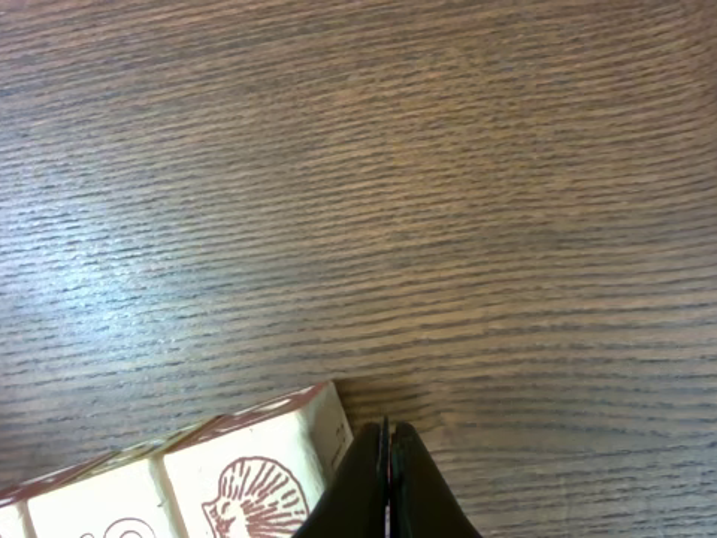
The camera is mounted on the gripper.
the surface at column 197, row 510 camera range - 9 cm
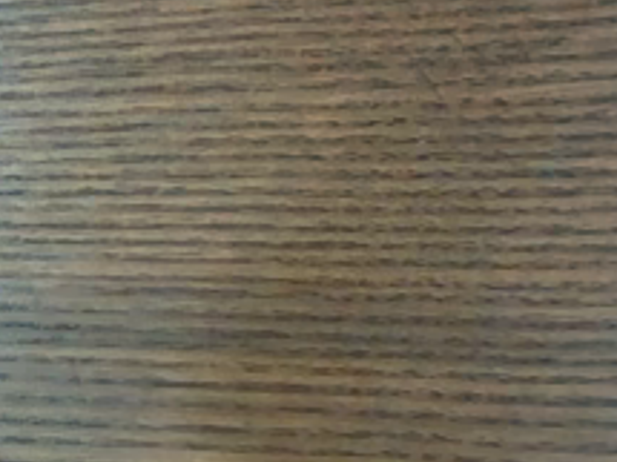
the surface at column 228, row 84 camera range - 11 cm
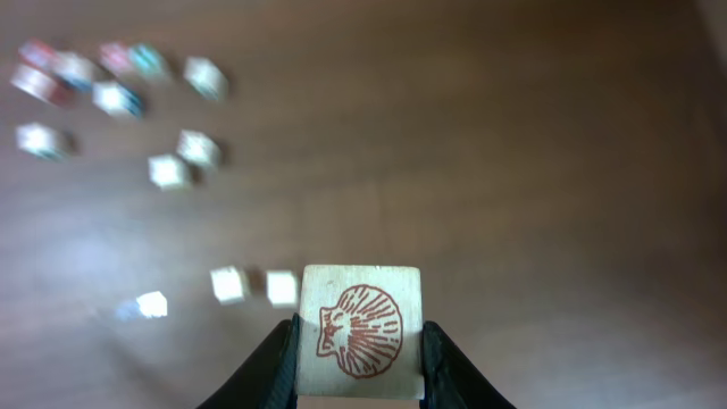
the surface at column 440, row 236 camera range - 45 cm
